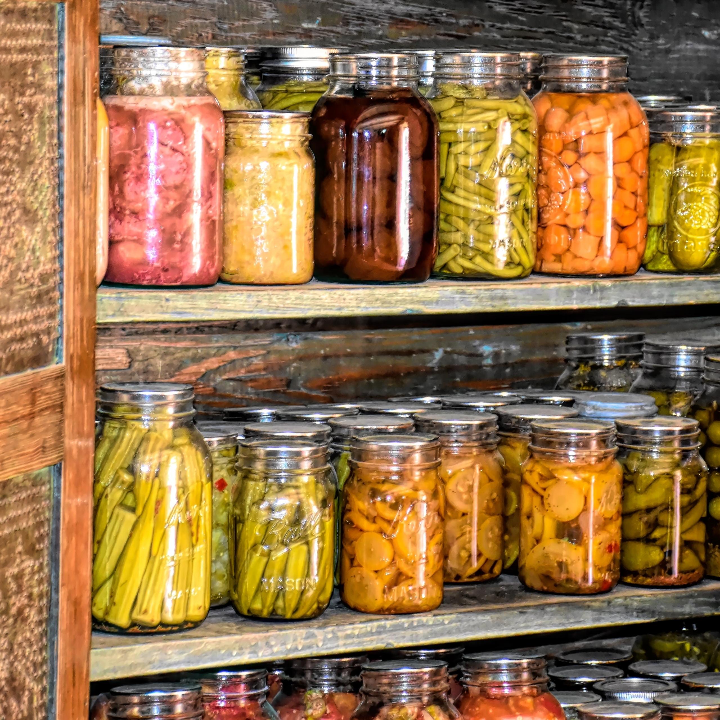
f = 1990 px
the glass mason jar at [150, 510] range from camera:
1.435 m
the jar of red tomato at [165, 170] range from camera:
1.414 m
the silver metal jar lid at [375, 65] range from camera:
1.475 m
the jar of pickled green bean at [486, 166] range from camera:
1.518 m
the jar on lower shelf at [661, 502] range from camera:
1.579 m
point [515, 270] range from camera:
1.535 m
